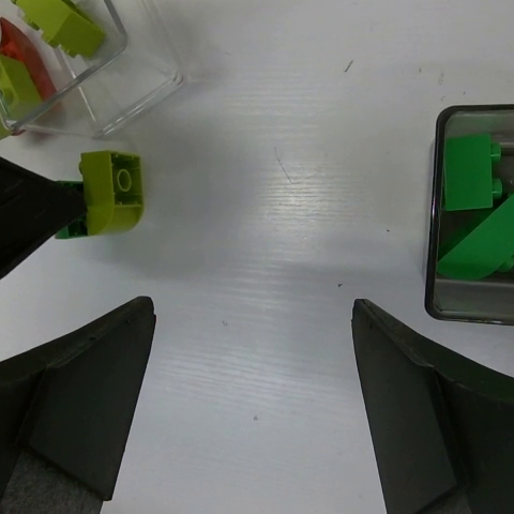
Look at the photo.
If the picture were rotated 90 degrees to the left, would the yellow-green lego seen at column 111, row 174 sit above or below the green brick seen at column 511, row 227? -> below
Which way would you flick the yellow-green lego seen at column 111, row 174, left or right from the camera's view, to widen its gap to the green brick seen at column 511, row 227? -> left
